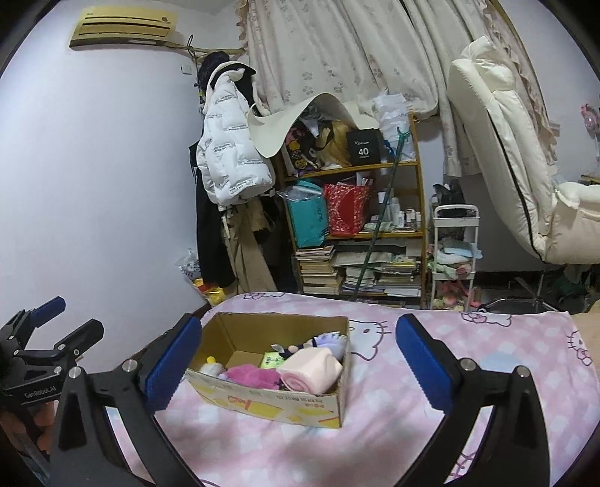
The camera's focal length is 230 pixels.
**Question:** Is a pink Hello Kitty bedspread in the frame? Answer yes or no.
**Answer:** Yes

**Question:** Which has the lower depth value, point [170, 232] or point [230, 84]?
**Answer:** Point [230, 84]

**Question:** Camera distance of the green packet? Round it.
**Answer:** Roughly 0.37 meters

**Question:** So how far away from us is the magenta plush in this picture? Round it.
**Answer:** Roughly 0.32 meters

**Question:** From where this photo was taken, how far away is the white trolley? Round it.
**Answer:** Roughly 0.79 meters

